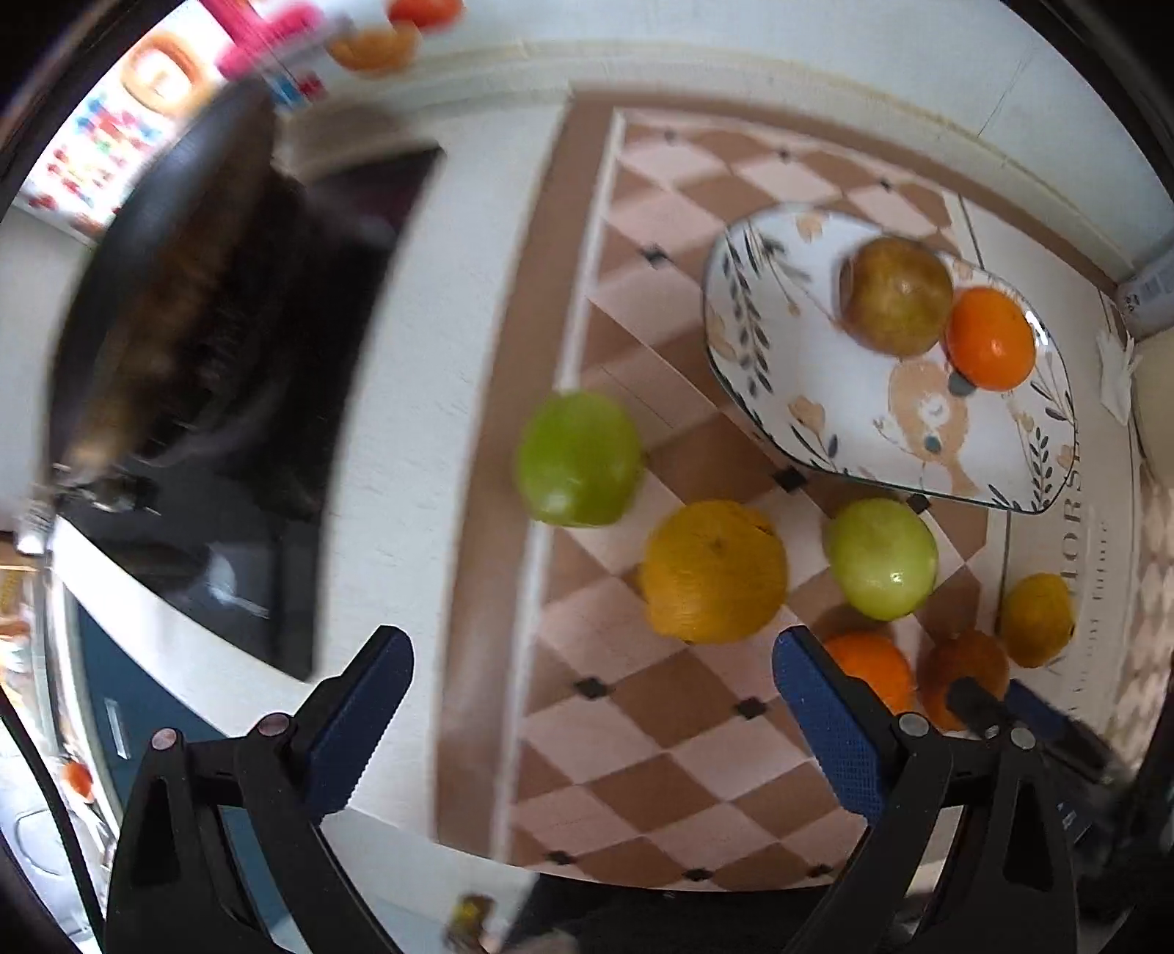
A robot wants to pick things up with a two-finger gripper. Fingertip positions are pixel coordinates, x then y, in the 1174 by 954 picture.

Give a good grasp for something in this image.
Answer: [[858, 637], [872, 481]]

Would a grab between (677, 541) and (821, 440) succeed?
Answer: No

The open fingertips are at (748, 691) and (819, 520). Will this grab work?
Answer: No

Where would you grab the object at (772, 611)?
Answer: [[668, 659], [748, 485]]

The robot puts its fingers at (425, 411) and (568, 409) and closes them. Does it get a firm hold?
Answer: No

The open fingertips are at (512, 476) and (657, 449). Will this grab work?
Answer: Yes

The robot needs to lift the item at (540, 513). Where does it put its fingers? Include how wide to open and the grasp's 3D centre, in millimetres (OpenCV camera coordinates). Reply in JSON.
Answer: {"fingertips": [[514, 520], [652, 416]], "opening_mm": 80, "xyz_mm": [-4, -14, 206]}

